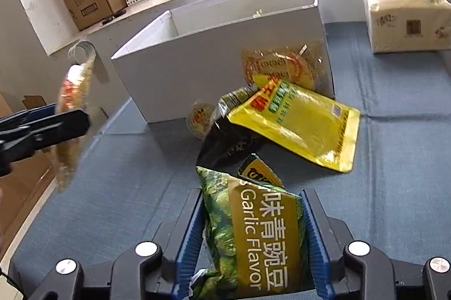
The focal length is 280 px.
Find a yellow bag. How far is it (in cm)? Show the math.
Pixel: (300, 124)
Opposite edges: (246, 100), (355, 144)
Apparent size = √((355 - 246)² + (144 - 100)²) = 118 px
Real size ≈ 11.9 cm
Depth = focal length × real size / apparent size = 280 × 11.9 / 118 = 28.2 cm
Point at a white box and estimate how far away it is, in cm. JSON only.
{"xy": [219, 66], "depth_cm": 32.9}
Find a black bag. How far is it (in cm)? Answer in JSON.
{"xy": [228, 138], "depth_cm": 26.5}
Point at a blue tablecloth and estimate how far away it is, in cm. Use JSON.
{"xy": [412, 174], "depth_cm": 21.4}
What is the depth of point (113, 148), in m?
0.39
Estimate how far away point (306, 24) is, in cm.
27.6
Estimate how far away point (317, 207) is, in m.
0.10
